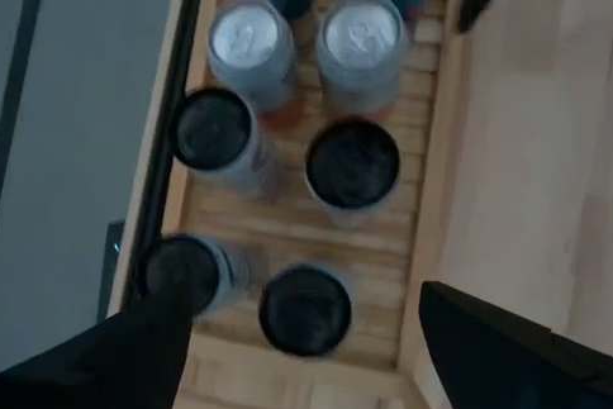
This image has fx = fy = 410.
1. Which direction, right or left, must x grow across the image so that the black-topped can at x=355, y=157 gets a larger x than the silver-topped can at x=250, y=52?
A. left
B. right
B
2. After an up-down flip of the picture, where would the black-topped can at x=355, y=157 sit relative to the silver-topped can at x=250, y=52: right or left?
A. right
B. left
A
